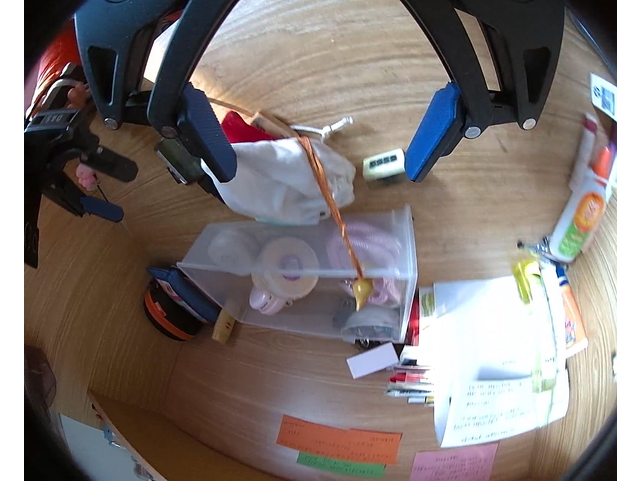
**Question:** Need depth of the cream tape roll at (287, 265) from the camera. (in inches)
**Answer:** I'd say 7.5 inches.

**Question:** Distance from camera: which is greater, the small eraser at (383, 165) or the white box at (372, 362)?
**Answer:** The white box, by depth.

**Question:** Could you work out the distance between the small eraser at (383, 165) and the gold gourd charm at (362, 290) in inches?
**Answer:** Roughly 3.7 inches.

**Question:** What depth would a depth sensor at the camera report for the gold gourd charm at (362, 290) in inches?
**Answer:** Roughly 6.5 inches.

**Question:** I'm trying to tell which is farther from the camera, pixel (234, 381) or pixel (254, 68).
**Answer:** It's pixel (234, 381).

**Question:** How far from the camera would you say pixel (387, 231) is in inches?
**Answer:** I'd estimate 7.6 inches.

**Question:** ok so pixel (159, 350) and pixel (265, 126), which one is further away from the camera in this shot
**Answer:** That would be pixel (159, 350).

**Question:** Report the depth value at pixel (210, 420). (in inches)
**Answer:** Depth: 12.8 inches.

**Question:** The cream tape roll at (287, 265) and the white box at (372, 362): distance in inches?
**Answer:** I get 8.4 inches.

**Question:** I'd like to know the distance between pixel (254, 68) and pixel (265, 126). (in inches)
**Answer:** approx 1.9 inches

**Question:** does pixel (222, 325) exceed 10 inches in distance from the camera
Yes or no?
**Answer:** Yes.

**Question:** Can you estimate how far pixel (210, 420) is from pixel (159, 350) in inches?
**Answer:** Close to 8.1 inches.

